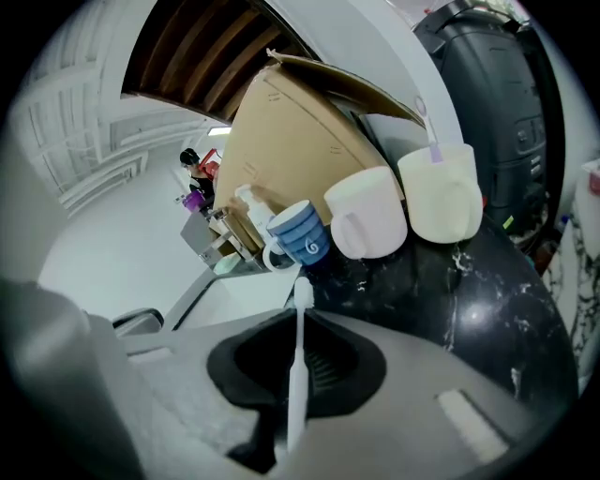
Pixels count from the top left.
the point at (271, 112) vs the point at (350, 218), which is further away
A. the point at (350, 218)
B. the point at (271, 112)
Answer: B
How far is the point at (232, 228) from where the picture was taken?
A. 36 centimeters
B. 23 centimeters
Answer: A
Tell me how far into the scene the point at (233, 202) sits, measured from the camera.
A. 76 centimeters
B. 35 centimeters
C. 52 centimeters
D. 24 centimeters
Answer: B
what is distance of the point at (289, 169) to the camera
A. 13 centimeters
B. 24 centimeters
Answer: B
Estimate the distance from the camera to the point at (303, 138).
A. 79 centimeters
B. 10 centimeters
C. 19 centimeters
D. 39 centimeters
Answer: C
Give the depth of the point at (187, 283) relative to the camera.
A. 335 centimeters
B. 45 centimeters
C. 88 centimeters
D. 171 centimeters
Answer: D
What is the true 3D distance from the point at (271, 112) to the point at (187, 283)?
A. 371 centimeters
B. 240 centimeters
Answer: B
